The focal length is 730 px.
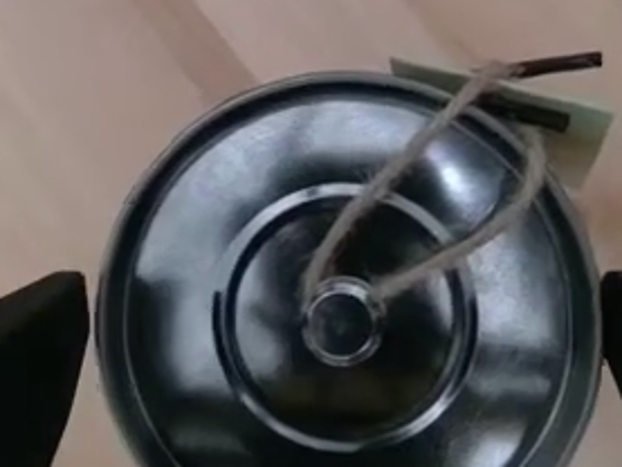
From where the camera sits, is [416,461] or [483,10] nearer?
[416,461]

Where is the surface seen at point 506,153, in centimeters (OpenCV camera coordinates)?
(2.8, -1.2, 10.4)

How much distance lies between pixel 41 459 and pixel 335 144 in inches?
2.28

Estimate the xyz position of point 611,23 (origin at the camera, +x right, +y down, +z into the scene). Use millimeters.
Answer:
(83, -58, 201)

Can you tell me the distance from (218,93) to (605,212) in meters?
0.11

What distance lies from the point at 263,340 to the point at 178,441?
0.066ft

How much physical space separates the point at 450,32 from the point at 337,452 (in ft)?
0.44

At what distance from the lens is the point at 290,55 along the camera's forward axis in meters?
0.20

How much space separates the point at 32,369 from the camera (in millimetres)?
89

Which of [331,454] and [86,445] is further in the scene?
[86,445]

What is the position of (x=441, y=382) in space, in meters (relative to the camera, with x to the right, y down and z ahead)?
(0.018, 0.021, 0.106)

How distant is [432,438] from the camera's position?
4.19 inches

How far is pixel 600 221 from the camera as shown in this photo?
0.20 metres

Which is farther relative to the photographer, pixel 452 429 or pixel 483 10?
pixel 483 10

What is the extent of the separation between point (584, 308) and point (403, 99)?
0.130 feet

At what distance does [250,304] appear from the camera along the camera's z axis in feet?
0.35

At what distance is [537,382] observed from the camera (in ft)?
0.35

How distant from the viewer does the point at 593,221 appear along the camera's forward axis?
199mm

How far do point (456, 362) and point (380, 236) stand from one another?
2.1 centimetres

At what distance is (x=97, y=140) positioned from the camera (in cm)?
20.2

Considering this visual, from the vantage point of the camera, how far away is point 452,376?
106mm
